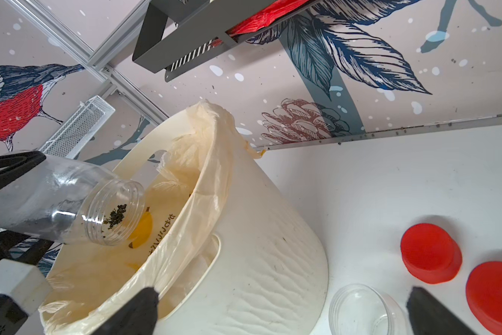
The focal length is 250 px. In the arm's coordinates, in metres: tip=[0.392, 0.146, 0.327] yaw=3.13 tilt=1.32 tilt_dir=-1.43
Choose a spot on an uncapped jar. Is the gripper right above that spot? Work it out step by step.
Uncapped jar: at (74, 202)
Spot straight below the gripper: below the picture
Gap right in the picture ≈ -0.205 m
Gap up in the picture ≈ 0.104 m
Picture right, in the arm's axes = (cos(yaw), sin(yaw)) = (cos(3.13), sin(3.13)) = (-1.000, 0.012)
Picture up, in the arm's axes = (-sin(yaw), cos(yaw)) = (-0.012, -1.000)
Move = gap right × picture right + gap up × picture up = -0.205 × (-1.000, 0.012) + 0.104 × (-0.012, -1.000) = (0.204, -0.106) m
Goal = tip + move = (0.392, 0.146) + (0.204, -0.106) = (0.596, 0.040) m
Distance to move = √(0.204² + (-0.106)²) = 0.230 m
Lined up (within 0.02 m)? 0.230 ≥ 0.02, so no
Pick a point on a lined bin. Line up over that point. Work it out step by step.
Lined bin: at (250, 284)
Spot straight below the gripper: below the picture
Gap right in the picture ≈ -0.121 m
Gap up in the picture ≈ 0.076 m
Picture right, in the arm's axes = (cos(yaw), sin(yaw)) = (cos(3.13), sin(3.13)) = (-1.000, 0.012)
Picture up, in the arm's axes = (-sin(yaw), cos(yaw)) = (-0.012, -1.000)
Move = gap right × picture right + gap up × picture up = -0.121 × (-1.000, 0.012) + 0.076 × (-0.012, -1.000) = (0.120, -0.077) m
Goal = tip + move = (0.392, 0.146) + (0.120, -0.077) = (0.512, 0.069) m
Distance to move = √(0.120² + (-0.077)²) = 0.143 m
Already lined up (within 0.02 m)? 0.143 ≥ 0.02, so no
